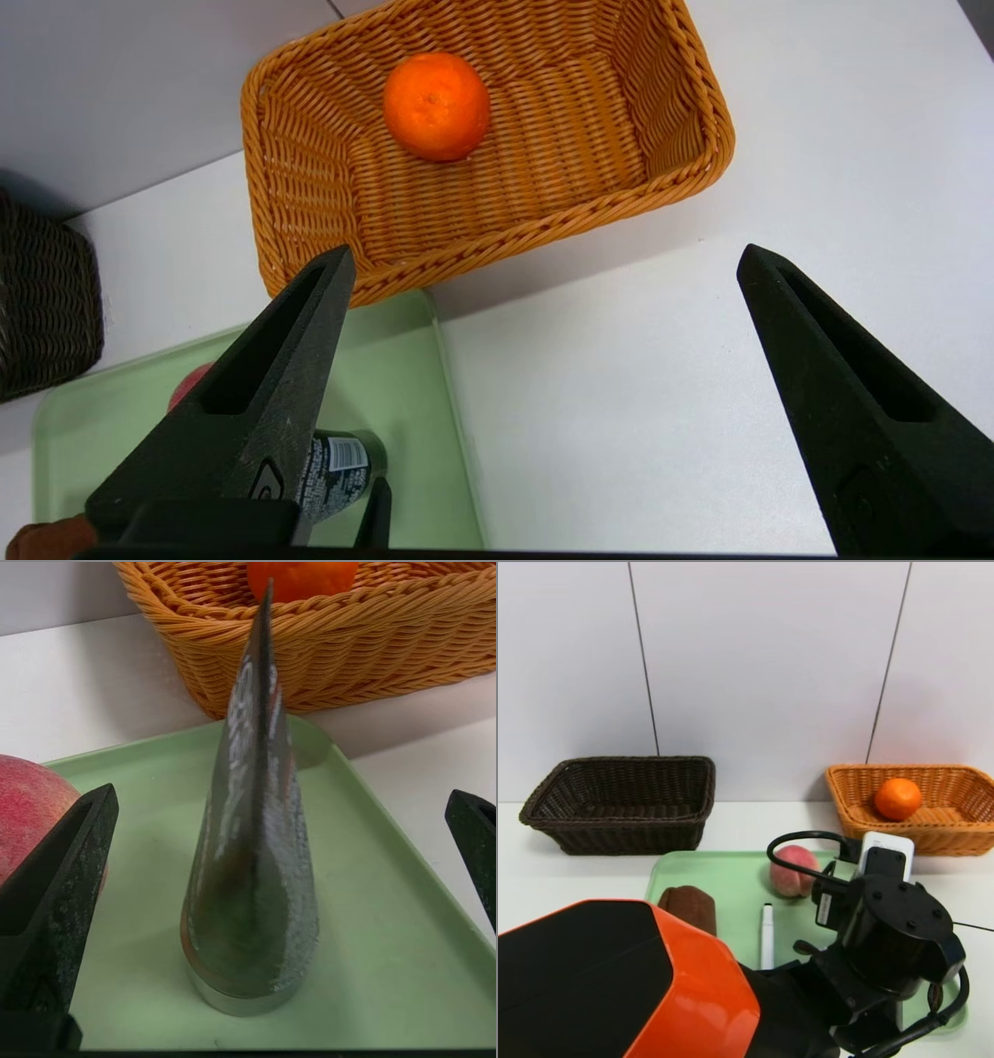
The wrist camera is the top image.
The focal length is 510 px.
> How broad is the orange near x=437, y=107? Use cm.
I'd say 7.1 centimetres.
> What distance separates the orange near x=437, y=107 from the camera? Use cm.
The camera is 32.2 centimetres from the orange near x=437, y=107.
